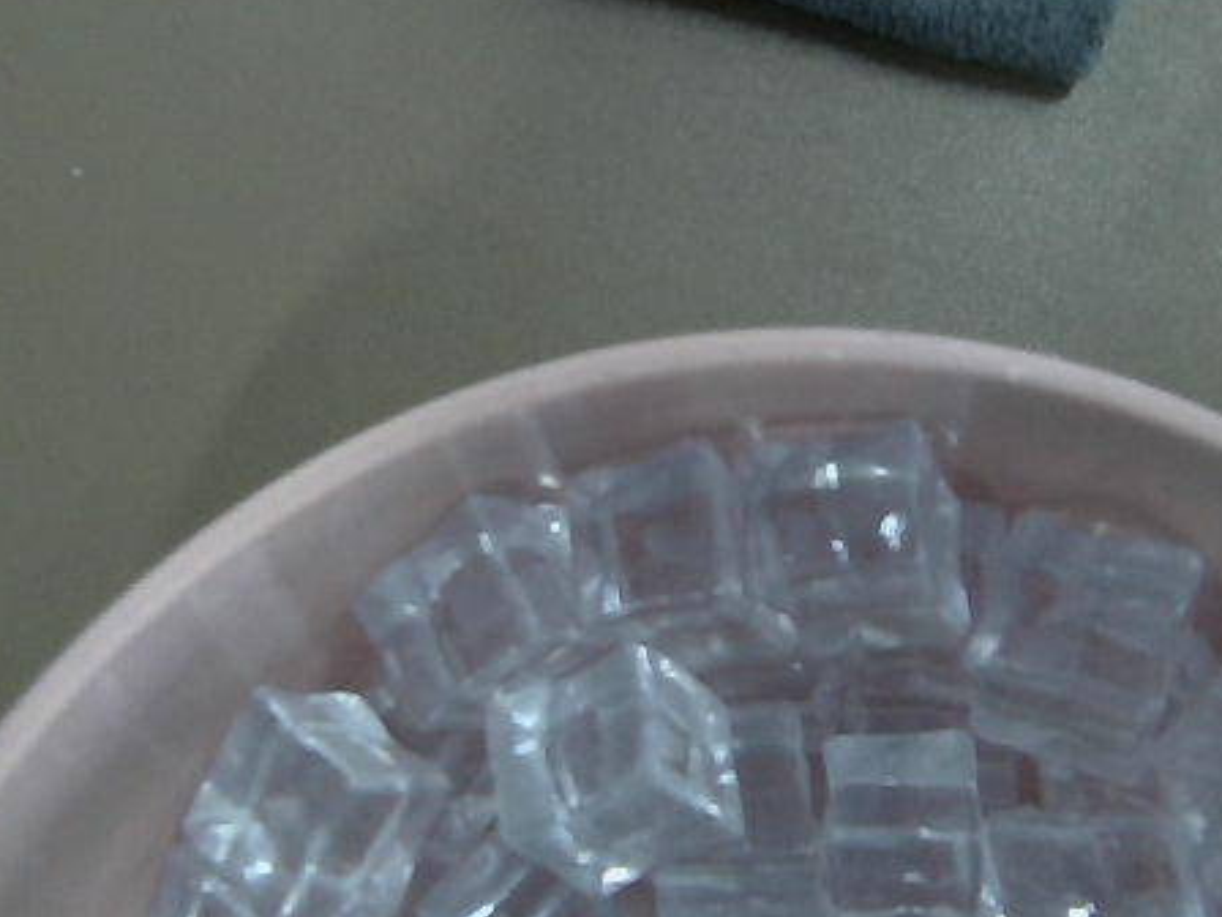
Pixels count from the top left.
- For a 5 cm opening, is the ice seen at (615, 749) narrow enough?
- Yes
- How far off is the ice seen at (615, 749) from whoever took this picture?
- Around 15.6 cm
